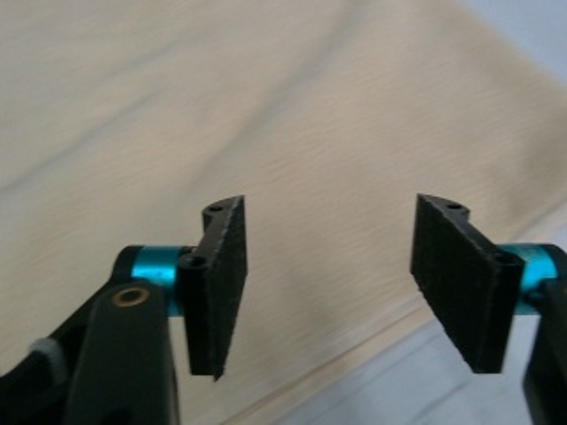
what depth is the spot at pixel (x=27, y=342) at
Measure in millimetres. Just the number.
153

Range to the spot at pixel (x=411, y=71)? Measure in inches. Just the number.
9.2

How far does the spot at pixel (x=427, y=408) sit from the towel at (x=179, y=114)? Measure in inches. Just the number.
7.3

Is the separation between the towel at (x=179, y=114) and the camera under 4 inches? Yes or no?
No

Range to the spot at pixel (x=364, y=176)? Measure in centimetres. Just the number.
19.5

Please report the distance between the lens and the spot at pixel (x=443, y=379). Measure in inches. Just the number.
5.9

